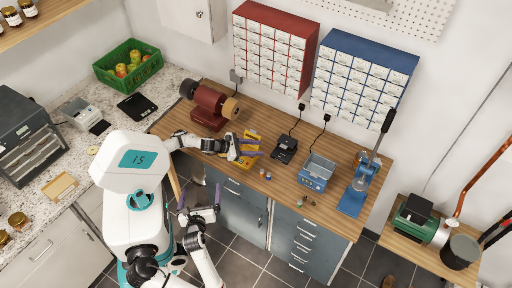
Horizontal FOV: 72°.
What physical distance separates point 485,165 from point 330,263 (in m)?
0.943

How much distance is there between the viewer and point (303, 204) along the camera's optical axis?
69.45 inches

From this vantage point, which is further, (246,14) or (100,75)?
(100,75)

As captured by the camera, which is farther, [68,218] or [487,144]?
[68,218]

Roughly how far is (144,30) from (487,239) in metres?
2.480

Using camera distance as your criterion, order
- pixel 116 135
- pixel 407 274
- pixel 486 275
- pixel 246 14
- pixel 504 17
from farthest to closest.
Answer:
pixel 407 274, pixel 486 275, pixel 246 14, pixel 504 17, pixel 116 135

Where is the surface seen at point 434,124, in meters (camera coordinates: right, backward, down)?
(0.843, -1.653, -0.092)

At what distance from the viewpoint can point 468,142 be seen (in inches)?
63.80

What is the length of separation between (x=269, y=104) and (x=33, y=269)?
61.43 inches

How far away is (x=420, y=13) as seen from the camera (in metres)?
1.326

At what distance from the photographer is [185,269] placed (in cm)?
242.9

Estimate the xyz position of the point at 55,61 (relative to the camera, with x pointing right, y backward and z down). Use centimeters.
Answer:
(-117.1, -204.5, -48.2)

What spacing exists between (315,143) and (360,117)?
388mm

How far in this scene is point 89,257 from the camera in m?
2.135

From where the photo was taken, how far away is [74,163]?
1.909 m

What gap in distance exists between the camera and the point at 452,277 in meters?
1.800

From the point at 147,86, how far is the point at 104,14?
0.507 metres

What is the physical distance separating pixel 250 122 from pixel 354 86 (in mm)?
727

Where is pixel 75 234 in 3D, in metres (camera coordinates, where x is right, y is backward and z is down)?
(-0.998, -1.935, 0.500)

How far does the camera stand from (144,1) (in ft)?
7.132

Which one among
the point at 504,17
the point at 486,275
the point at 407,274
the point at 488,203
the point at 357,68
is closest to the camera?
the point at 504,17

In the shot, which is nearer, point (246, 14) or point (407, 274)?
point (246, 14)

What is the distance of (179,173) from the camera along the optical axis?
9.602 feet
